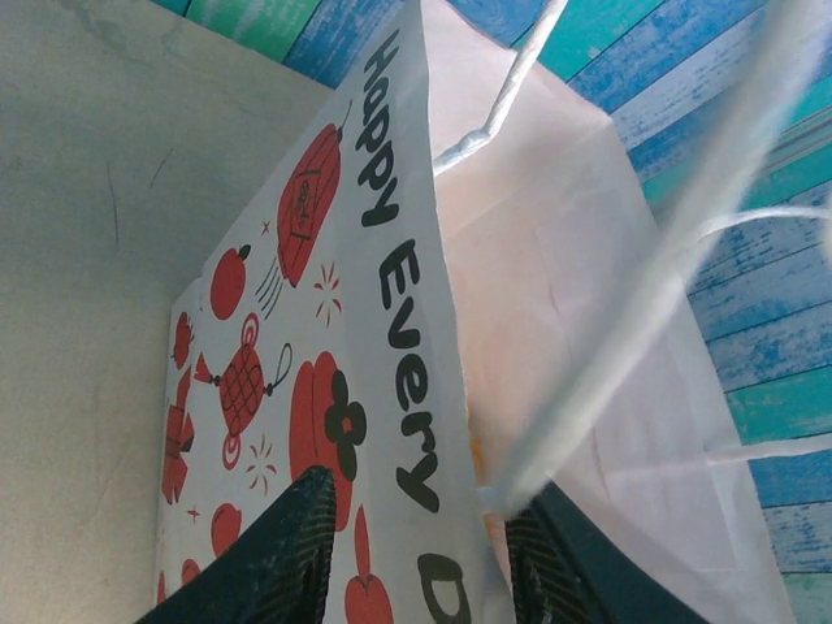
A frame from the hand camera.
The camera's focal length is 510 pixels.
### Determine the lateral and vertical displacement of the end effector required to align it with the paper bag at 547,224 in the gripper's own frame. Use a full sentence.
Lining the jaws up with the paper bag at 547,224 requires a translation of 5.8 cm to the right and 0.3 cm up.

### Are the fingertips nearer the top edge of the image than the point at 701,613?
Yes.

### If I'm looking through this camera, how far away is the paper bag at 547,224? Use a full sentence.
From the viewpoint of this photo, the paper bag at 547,224 is 23.5 cm away.

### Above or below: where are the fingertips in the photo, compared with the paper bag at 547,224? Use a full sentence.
The fingertips appear below the paper bag at 547,224 in the photo.

